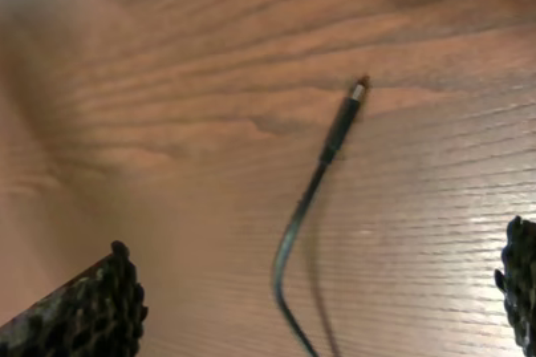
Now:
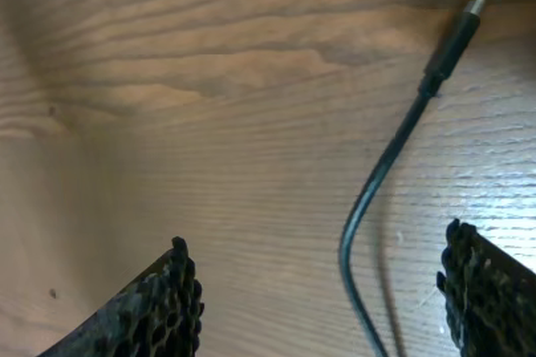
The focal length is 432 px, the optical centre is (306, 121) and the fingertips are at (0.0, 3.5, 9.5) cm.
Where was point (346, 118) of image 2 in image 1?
[280, 176]
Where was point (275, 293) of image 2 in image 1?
[240, 323]
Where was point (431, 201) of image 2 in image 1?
[351, 242]
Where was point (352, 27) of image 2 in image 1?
[276, 103]
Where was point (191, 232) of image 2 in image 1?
[168, 272]
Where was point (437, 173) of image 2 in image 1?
[352, 219]
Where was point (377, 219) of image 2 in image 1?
[311, 258]
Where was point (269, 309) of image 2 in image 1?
[237, 337]
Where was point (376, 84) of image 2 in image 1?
[298, 149]
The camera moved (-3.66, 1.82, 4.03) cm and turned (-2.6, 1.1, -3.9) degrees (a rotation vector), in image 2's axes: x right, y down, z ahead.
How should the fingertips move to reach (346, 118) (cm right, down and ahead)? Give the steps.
In image 1: (280, 176)
Lens distortion: small
With the camera's turn undone = (280, 176) rotated by (2.6, -1.1, 3.9) degrees = (269, 154)
Parallax in x = 269 - 346 = -77 px
Pixels from centre = 269 - 306 = -37 px
Depth = (focal length * move right - pixels from centre * move ahead) / parallax = (432 * (-3.66) - (-37) * 4.03) / (-77) = (-1581.12 - (-149.11)) / (-77) = -1432.01 / (-77) = 18.6 cm
Right of the camera = (x - centre x) * depth / focal length = (346 - 306) * 18.6 / 432 = 1.7 cm
Down from the camera = (y - centre y) * depth / focal length = (118 - 121) * 18.6 / 432 = -0.1 cm
Offset = (right, down, depth) - fingertips = (1.7, -0.1, 18.6) - (0.0, 3.5, 9.5) = (1.7, -3.6, 9.1) cm
Would the fingertips close on that exact spot? no
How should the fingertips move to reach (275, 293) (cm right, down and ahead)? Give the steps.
In image 1: (240, 323)
Lens distortion: small
With the camera's turn undone = (240, 323) rotated by (2.6, -1.1, 3.9) degrees = (220, 295)
Parallax in x = 220 - 275 = -55 px
Pixels from centre = 220 - 306 = -86 px
Depth = (focal length * move right - pixels from centre * move ahead) / parallax = (432 * (-3.66) - (-86) * 4.03) / (-55) = (-1581.12 - (-346.58)) / (-55) = -1234.54 / (-55) = 22.4 cm
Right of the camera = (x - centre x) * depth / focal length = (275 - 306) * 22.4 / 432 = -1.6 cm
Down from the camera = (y - centre y) * depth / focal length = (293 - 121) * 22.4 / 432 = 8.9 cm
Offset = (right, down, depth) - fingertips = (-1.6, 8.9, 22.4) - (0.0, 3.5, 9.5) = (-1.6, 5.4, 12.9) cm
Would the fingertips close on that exact spot? no
